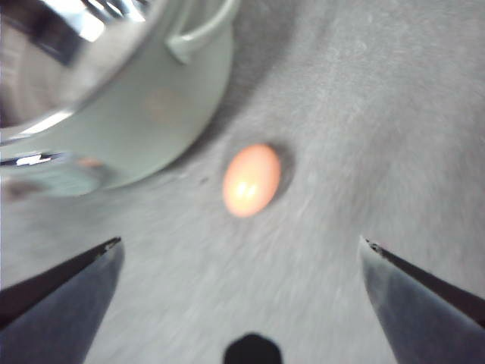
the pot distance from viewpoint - 230mm
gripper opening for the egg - 43mm
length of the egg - 62mm
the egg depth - 263mm
